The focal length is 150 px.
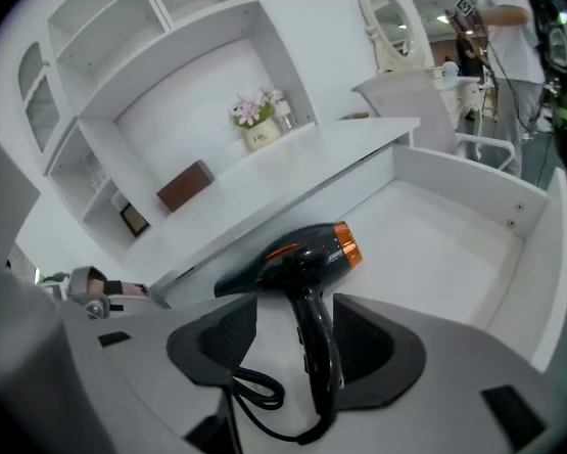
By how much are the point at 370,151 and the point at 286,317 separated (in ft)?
0.904

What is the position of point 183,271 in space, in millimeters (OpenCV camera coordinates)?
(-141, 63, 195)

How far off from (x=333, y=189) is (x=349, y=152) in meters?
0.069

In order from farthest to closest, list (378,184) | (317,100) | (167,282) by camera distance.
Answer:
(317,100)
(378,184)
(167,282)

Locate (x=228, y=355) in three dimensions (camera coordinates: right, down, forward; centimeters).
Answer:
(-3.3, 7.6, 7.5)

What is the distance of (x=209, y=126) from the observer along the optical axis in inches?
22.70

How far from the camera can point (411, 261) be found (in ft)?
0.559

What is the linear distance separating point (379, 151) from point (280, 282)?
11.71 inches

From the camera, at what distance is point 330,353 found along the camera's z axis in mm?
129

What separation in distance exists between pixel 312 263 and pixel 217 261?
0.166 meters

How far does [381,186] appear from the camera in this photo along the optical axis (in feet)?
0.962

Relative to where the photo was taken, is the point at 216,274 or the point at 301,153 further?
the point at 301,153

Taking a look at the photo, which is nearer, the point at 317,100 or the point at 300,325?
the point at 300,325

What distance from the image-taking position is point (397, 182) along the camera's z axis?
28.3cm

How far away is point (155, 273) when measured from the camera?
0.698 ft

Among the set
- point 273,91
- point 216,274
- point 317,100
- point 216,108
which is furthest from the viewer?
point 317,100

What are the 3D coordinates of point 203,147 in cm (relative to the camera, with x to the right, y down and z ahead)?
(-36.6, -35.5, 61.2)

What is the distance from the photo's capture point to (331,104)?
67.8 centimetres

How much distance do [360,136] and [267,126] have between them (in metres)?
0.372

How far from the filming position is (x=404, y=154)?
0.239 metres

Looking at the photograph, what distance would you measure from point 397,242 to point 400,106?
0.461m

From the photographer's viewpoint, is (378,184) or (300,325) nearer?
(300,325)

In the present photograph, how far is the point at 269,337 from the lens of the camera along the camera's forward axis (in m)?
0.195
